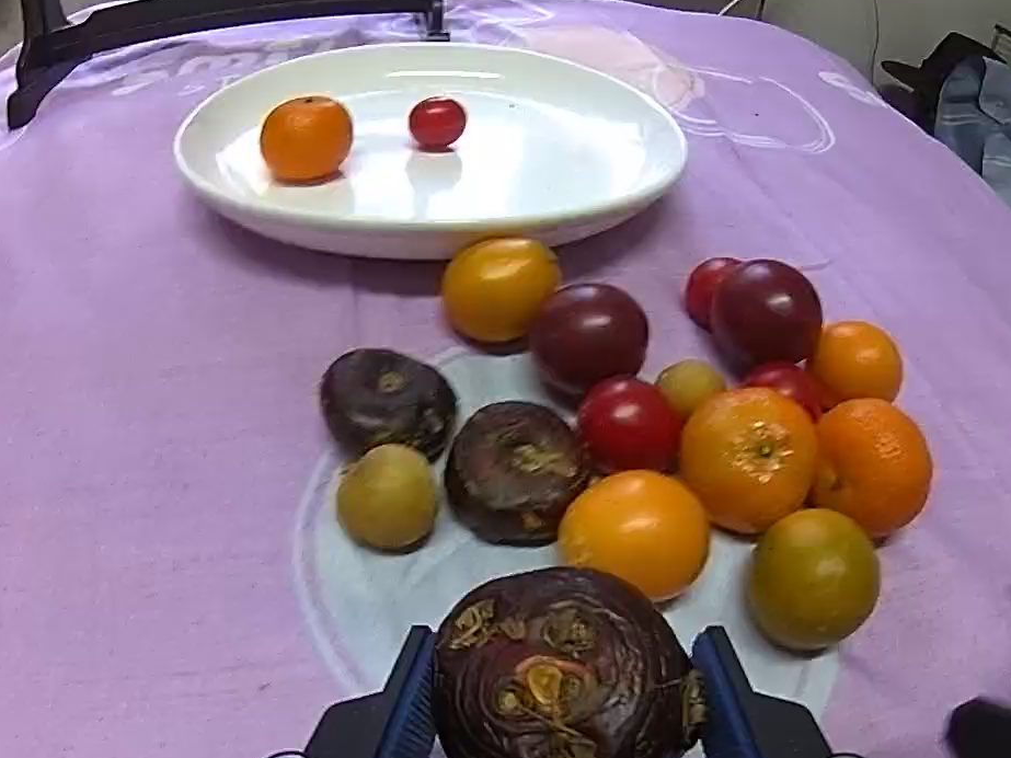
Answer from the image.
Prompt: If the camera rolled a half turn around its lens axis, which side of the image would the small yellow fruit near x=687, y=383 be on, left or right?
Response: left

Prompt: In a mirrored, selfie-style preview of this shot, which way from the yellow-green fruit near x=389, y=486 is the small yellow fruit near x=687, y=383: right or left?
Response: left

